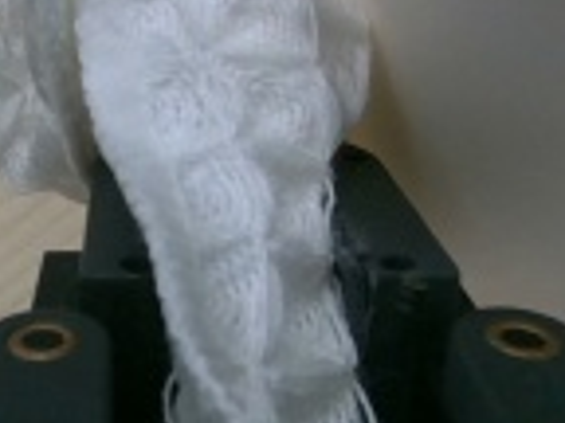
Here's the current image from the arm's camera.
lens-to-surface at <504, 377> distance: 7 cm
depth to the surface at <339, 303>: 9 cm
the surface at <25, 283> distance to camera: 22 cm
depth reading for the surface at <531, 338>: 8 cm
the surface at <221, 252> z-depth: 8 cm
the surface at <190, 201> camera range: 8 cm
